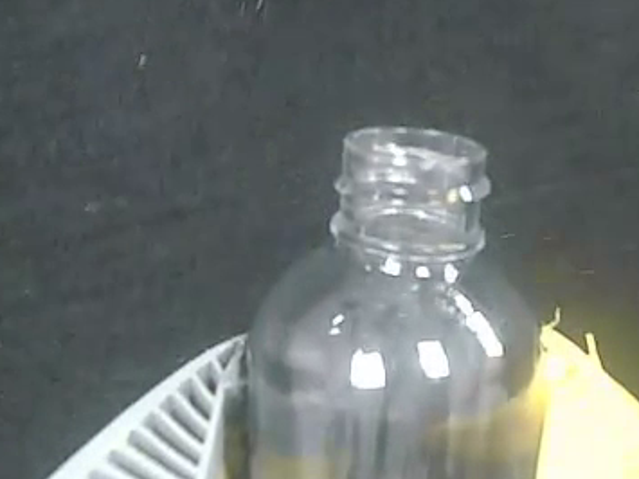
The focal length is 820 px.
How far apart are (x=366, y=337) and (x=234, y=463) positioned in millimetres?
26

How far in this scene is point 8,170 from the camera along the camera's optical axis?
211 mm

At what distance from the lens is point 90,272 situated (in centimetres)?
20.8

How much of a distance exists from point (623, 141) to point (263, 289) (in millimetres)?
97

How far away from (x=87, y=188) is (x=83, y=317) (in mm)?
32

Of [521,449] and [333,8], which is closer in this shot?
[521,449]

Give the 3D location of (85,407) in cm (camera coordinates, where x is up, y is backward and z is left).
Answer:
(-4.2, -20.7, 5.8)

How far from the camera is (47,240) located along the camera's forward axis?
20.9 centimetres

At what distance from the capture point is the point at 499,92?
204 mm

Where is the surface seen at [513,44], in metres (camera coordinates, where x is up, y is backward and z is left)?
(0.049, -0.205, -0.049)

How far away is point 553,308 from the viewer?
20.0cm

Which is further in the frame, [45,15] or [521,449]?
[45,15]

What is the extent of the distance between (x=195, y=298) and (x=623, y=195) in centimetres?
11.0

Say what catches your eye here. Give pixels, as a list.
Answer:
- clear plastic bottle (387, 364)

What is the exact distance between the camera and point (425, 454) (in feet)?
0.337

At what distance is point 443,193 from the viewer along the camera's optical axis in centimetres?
10.7

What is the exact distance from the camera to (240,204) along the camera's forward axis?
0.206 meters
